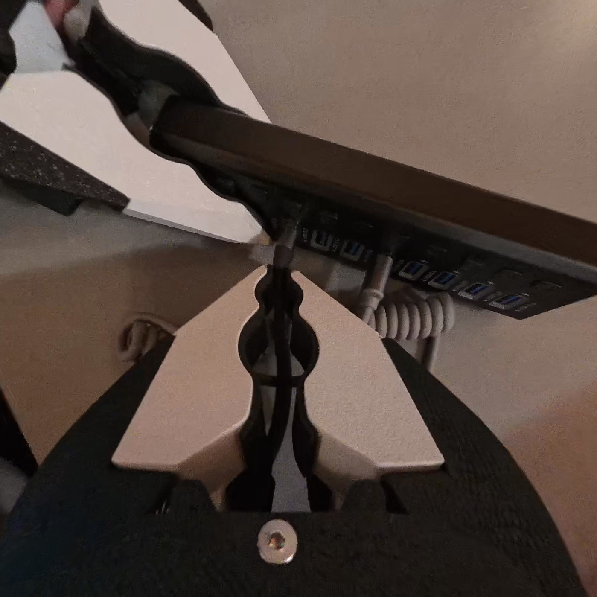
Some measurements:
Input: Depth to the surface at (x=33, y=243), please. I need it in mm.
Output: 154 millimeters.
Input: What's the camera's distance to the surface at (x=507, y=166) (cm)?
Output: 19.5 centimeters.
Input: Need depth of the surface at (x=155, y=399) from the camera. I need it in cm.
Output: 7.6 centimeters.
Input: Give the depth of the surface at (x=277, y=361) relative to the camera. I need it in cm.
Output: 14.6 centimeters.
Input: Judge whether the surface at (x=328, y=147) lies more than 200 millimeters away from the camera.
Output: Nope.
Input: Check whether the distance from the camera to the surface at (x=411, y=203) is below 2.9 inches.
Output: Nope.
